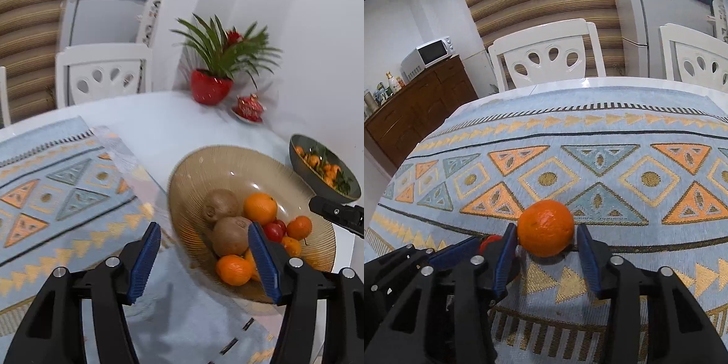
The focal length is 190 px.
The nearer to the camera, of pixel 297,119 and pixel 188,182, is pixel 188,182.
From the viewpoint of this photo, pixel 105,71 is 538 mm away.
Of pixel 254,321 and pixel 248,47, the one nearer the lens is pixel 254,321.
The estimated depth of pixel 291,150 from the camera is 418 mm.
A straight line from pixel 105,71 to pixel 248,47 would be 488 mm long.
From the lens, pixel 253,38 is about 476 mm away.
